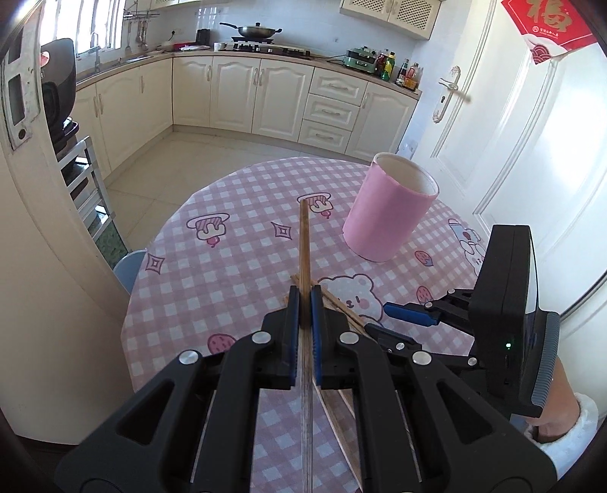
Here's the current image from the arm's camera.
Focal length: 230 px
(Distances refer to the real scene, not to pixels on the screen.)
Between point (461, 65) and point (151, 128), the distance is 204.2 centimetres.
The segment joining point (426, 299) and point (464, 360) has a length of 14.0 centimetres.
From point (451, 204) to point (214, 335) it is 72.5 centimetres.
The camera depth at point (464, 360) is 11.6 centimetres.
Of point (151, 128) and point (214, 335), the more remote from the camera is point (151, 128).
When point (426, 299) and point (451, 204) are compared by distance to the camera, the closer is point (426, 299).
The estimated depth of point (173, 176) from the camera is 135.3 centimetres.
